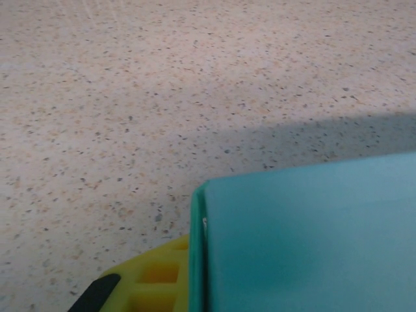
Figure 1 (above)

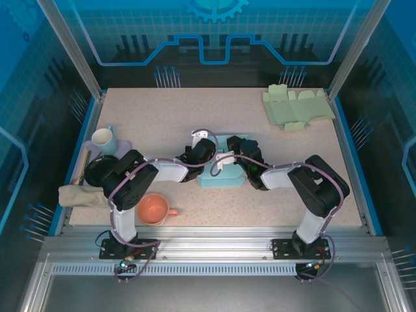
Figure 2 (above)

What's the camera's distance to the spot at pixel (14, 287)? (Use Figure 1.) Approximately 5.4 inches.
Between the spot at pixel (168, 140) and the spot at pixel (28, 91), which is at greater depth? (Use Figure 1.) The spot at pixel (28, 91).
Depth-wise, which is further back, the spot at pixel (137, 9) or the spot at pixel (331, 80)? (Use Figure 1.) The spot at pixel (137, 9).
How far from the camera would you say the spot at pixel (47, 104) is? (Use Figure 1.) Approximately 8.2 inches.
